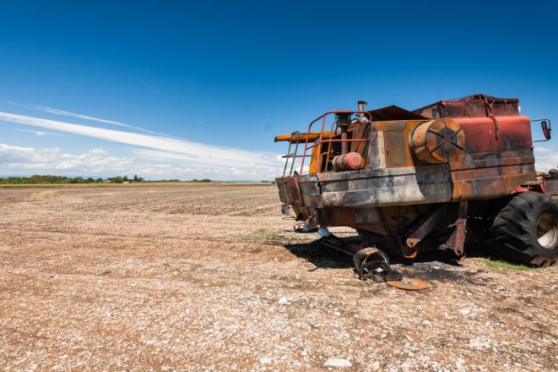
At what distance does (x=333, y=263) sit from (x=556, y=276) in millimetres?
3842

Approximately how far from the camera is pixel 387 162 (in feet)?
18.9

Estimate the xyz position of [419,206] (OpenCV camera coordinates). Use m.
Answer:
(2.73, 0.40, 6.27)

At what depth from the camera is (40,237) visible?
1017 cm

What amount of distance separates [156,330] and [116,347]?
1.54 feet

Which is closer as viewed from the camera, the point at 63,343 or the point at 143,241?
the point at 63,343

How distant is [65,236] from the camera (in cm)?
1047

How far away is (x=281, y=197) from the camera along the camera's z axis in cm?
773

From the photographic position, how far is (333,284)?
538cm

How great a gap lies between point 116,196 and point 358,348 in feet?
113

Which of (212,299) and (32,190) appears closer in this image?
(212,299)

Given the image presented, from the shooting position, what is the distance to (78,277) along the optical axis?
6.02 metres

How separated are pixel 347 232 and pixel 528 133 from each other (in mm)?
5778

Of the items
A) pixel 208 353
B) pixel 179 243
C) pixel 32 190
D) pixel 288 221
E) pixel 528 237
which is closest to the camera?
pixel 208 353

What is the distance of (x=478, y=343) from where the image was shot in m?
3.42

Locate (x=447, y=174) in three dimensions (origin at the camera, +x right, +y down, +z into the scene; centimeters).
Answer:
(313, -22, 594)

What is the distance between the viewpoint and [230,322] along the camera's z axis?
3.99m

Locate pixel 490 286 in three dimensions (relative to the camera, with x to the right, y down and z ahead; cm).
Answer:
(337, 158, 515)

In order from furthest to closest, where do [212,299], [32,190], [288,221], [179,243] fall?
[32,190]
[288,221]
[179,243]
[212,299]

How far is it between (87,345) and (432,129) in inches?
226

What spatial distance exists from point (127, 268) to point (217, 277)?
2.13 metres

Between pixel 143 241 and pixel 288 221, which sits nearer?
pixel 143 241

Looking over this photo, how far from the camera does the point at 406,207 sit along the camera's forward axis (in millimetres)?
6215
